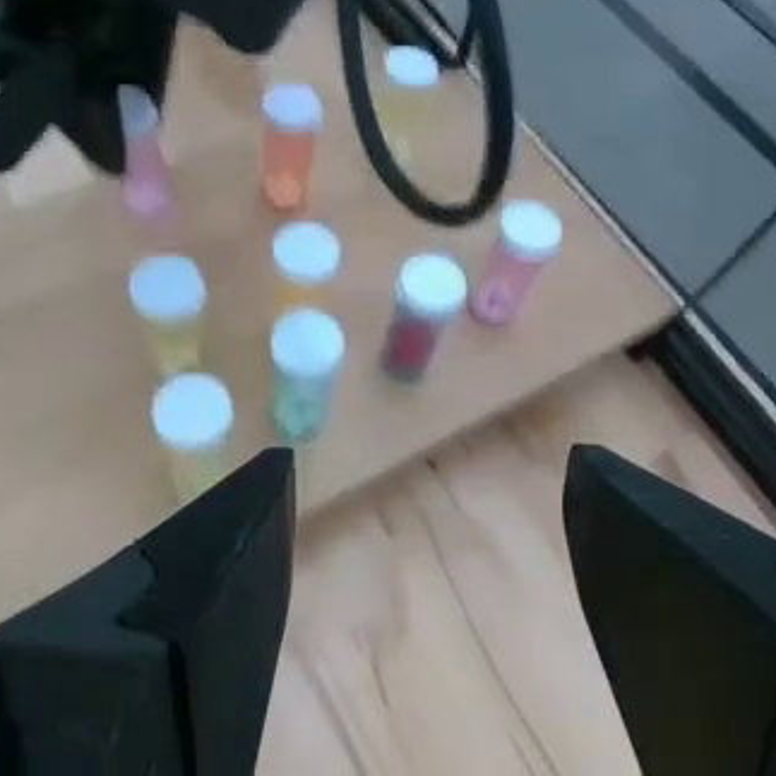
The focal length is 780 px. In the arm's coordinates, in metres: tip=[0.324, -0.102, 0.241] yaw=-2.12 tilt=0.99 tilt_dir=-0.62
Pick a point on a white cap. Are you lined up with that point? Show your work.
White cap: at (193, 404)
Where the gripper would land if it went straight down: (324, 751)
Offset right in the picture ≈ -0.055 m
Offset up in the picture ≈ 0.087 m
Picture right, in the arm's axes = (cos(yaw), sin(yaw)) = (cos(-2.12), sin(-2.12)) = (-0.522, -0.853)
Picture up, in the arm's axes = (-sin(yaw), cos(yaw)) = (0.853, -0.522)
Move = offset right * picture right + offset up * picture up = -0.055 * (-0.522, -0.853) + 0.087 * (0.853, -0.522) = (0.103, 0.002) m
Goal = tip + move = (0.324, -0.102) + (0.103, 0.002) = (0.427, -0.100) m
Distance to move = sqrt(0.103^2 + 0.002^2) = 0.103 m
Lined up (within 0.02 m)? 0.103 >= 0.02, so no
